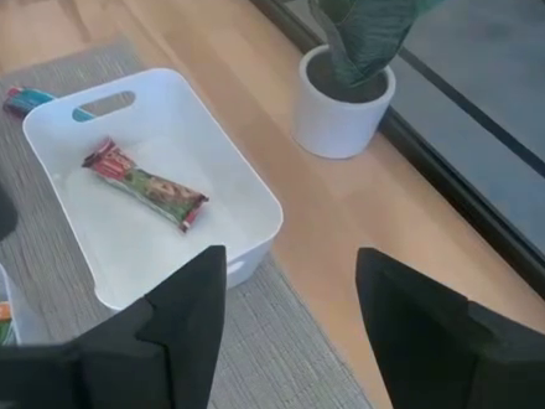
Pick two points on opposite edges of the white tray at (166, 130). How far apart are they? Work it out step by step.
Real span ≈ 16.4 cm
Edges: (70, 225), (237, 151)
Span in pixels = √((237 − 70)² + (225 − 151)²) = 183 px
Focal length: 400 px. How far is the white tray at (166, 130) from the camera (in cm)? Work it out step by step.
Distance = focal length × real span ÷ span in pixels = 400 × 16.4 ÷ 183 = 35.8 cm
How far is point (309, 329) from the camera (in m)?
0.326
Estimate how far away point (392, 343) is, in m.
0.085
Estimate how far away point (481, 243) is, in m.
0.387
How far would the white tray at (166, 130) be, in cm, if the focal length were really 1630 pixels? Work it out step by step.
Distance = focal length × real span ÷ span in pixels = 1630 × 16.4 ÷ 183 = 146.1 cm
